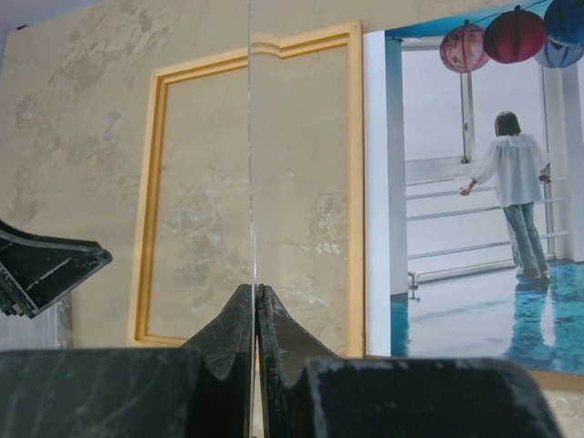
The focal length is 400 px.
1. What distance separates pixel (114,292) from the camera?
59.5 cm
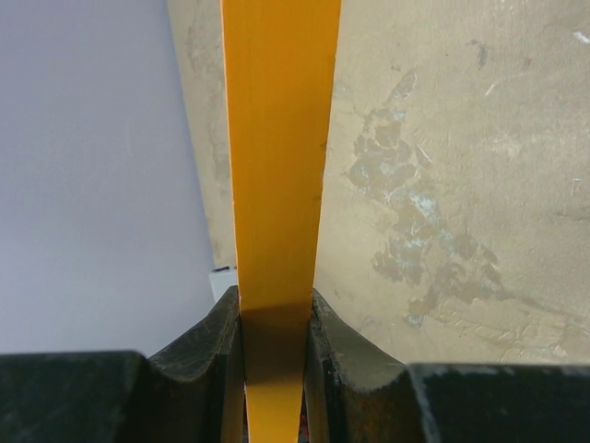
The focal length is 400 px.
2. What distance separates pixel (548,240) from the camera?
23.0 cm
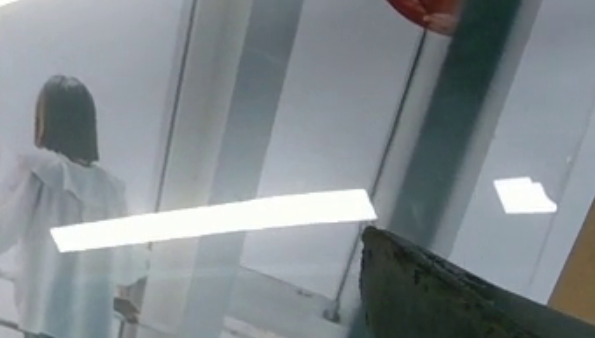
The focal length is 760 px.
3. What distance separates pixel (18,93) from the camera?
24.0 cm
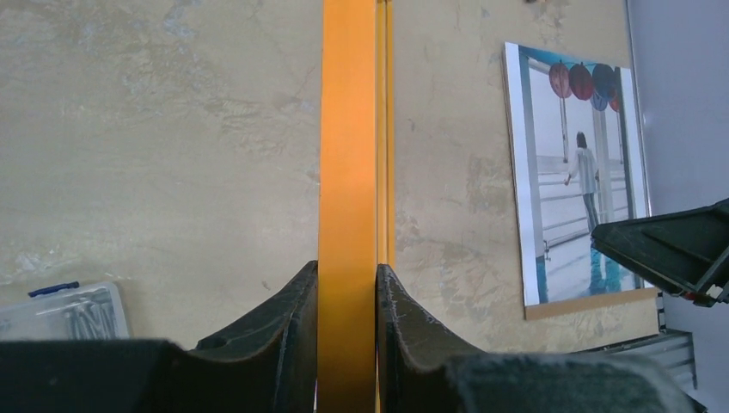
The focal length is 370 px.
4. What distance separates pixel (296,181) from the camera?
42.2 cm
